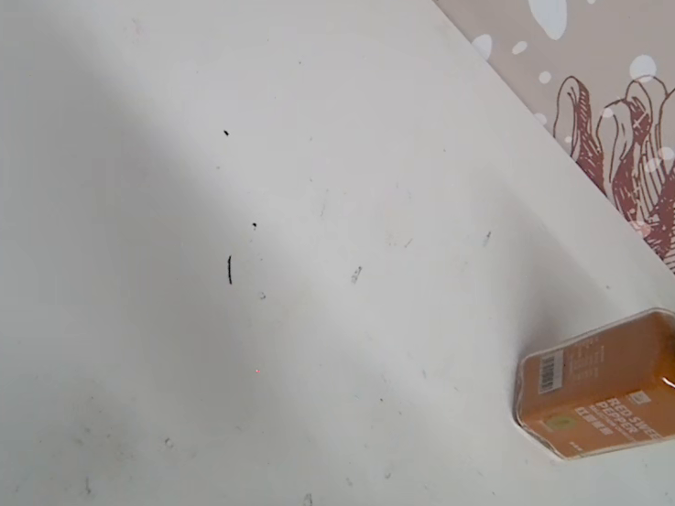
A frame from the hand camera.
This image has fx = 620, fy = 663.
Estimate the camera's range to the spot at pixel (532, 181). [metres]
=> 0.468 metres
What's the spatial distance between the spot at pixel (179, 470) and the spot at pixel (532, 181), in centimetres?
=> 33.4 centimetres
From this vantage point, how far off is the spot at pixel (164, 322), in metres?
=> 0.250 metres
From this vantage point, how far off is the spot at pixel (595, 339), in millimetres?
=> 336 millimetres
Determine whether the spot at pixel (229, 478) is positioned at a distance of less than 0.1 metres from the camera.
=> No
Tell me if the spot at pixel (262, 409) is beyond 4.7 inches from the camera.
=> Yes
